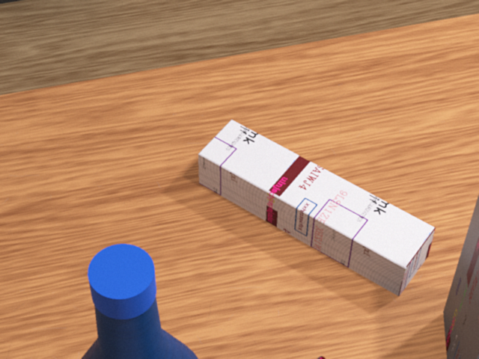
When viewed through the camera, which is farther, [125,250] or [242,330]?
[242,330]

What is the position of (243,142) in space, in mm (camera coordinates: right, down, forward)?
(3, -31, 869)

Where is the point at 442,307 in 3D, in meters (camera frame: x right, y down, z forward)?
(0.158, 0.100, 0.816)

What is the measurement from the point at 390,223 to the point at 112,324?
0.379m

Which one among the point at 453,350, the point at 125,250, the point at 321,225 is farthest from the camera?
the point at 321,225

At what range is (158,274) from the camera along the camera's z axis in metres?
0.833

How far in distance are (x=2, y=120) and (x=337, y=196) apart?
312 millimetres

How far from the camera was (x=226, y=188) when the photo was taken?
87.0 cm

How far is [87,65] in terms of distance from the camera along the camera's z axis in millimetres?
2313

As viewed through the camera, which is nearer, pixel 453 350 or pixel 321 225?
pixel 453 350

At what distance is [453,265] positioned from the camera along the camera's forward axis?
841 mm

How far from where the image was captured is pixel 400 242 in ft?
2.644

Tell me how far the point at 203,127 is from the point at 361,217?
185mm

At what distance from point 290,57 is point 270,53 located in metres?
0.020

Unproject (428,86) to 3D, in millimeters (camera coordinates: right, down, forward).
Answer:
(174, -86, 967)

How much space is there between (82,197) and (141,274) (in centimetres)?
41.9

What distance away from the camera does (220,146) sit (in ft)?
2.839

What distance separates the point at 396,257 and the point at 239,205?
0.481 feet

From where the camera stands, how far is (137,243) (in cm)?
85.2

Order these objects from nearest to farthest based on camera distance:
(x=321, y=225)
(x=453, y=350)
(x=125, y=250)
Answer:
(x=125, y=250), (x=453, y=350), (x=321, y=225)

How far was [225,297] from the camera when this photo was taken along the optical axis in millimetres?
820

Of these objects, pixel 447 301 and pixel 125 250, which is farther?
pixel 447 301

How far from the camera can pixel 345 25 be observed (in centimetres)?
240.2
